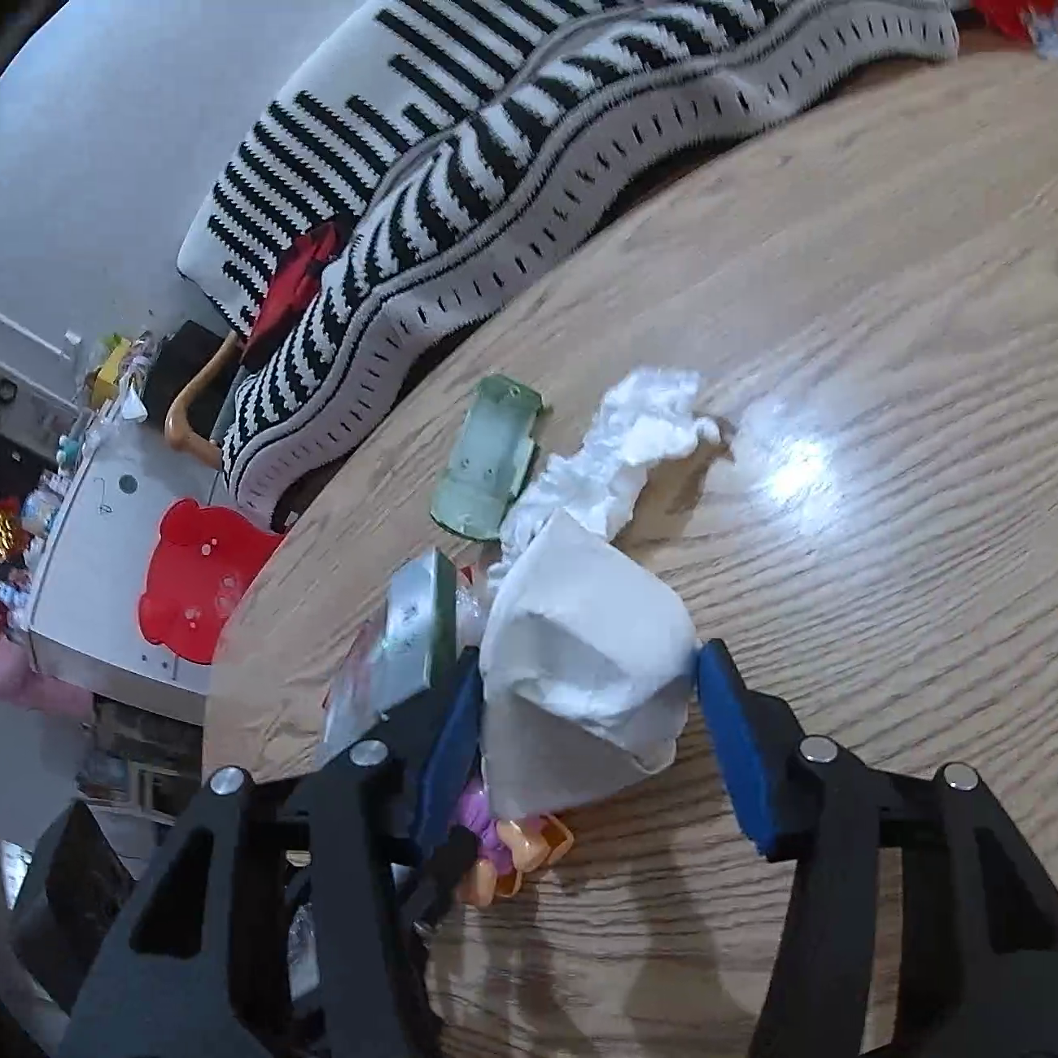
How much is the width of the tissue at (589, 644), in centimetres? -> Something like 5.0 centimetres.
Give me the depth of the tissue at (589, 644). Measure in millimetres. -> 107 millimetres.
